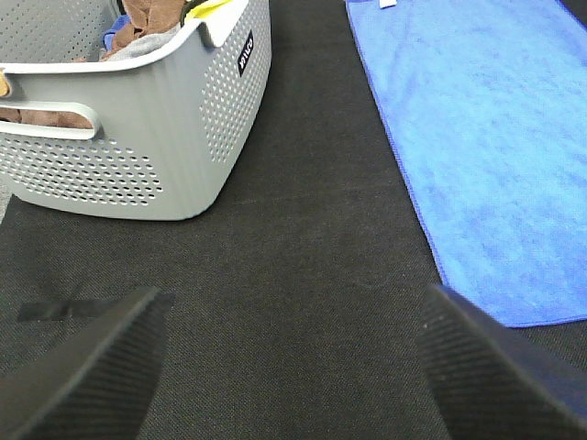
**Question:** Is the surface at (166, 87) less than 82 centimetres out from the lens? Format: JSON
**Answer:** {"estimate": true}

**Question:** At what distance from the camera does the towel at pixel (486, 155) appear (cm)? Round it. Format: JSON
**Answer:** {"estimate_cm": 50}

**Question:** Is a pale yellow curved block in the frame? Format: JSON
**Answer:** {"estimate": false}

**Question:** From the camera's point of view, is the basket at pixel (146, 137) more than 20 centimetres away? Format: JSON
**Answer:** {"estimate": true}

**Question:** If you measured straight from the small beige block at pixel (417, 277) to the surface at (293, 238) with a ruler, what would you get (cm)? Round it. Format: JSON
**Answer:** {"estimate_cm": null}

